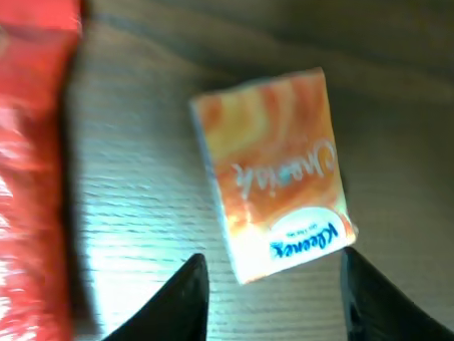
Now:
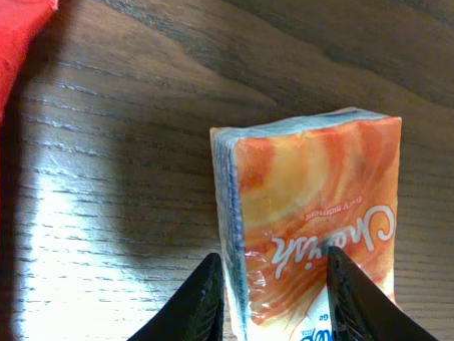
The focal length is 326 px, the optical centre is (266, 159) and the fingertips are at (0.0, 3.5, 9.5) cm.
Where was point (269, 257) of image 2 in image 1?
[234, 181]
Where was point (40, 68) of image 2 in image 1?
[76, 74]
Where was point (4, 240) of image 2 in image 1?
[64, 189]
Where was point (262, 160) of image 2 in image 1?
[214, 112]
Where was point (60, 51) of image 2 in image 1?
[88, 61]
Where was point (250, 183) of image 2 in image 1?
[208, 128]
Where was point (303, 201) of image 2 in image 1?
[252, 139]
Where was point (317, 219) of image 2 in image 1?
[268, 153]
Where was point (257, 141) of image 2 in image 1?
[209, 98]
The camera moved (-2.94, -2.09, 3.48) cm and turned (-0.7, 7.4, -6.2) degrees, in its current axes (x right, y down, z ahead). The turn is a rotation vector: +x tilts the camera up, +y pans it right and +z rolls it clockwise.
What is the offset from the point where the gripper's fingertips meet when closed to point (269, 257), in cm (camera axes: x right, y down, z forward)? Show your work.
Match in image 1: (234, 181)
Lens distortion: small
Without the rotation = (234, 181) rotated by (0.7, -7.4, 6.2) degrees = (189, 171)
Parallax in y = 171 - 257 = -86 px
Pixels from centre = 171 - 159 = 12 px
Depth = (focal length × move down - pixels from centre × move ahead) / parallax = (326 × (-2.09) - 12 × 3.48) / (-86) = (-681.34 - 41.76) / (-86) = -723.1 / (-86) = 8.4 cm
Right of the camera = (x - centre x) × depth / focal length = (269 - 266) × 8.4 / 326 = 0.1 cm
Down from the camera = (y - centre y) × depth / focal length = (257 - 159) × 8.4 / 326 = 2.5 cm
Offset = (right, down, depth) - fingertips = (0.1, 2.5, 8.4) - (0.0, 3.5, 9.5) = (0.1, -1.0, -1.1) cm
Between the fingers? maybe
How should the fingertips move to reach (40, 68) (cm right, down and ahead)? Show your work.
Match in image 1: (76, 74)
Lens distortion: small
Without the rotation = (76, 74) rotated by (0.7, -7.4, 6.2) degrees = (26, 38)
Parallax in y = 38 - 68 = -30 px
Pixels from centre = 38 - 159 = -121 px
Depth = (focal length × move down - pixels from centre × move ahead) / parallax = (326 × (-2.09) - (-121) × 3.48) / (-30) = (-681.34 - (-421.08)) / (-30) = -260.26 / (-30) = 8.7 cm
Right of the camera = (x - centre x) × depth / focal length = (40 - 266) × 8.7 / 326 = -6.0 cm
Down from the camera = (y - centre y) × depth / focal length = (68 - 159) × 8.7 / 326 = -2.4 cm
Offset = (right, down, depth) - fingertips = (-6.0, -2.4, 8.7) - (0.0, 3.5, 9.5) = (-6.0, -5.9, -0.8) cm
Between the fingers? no
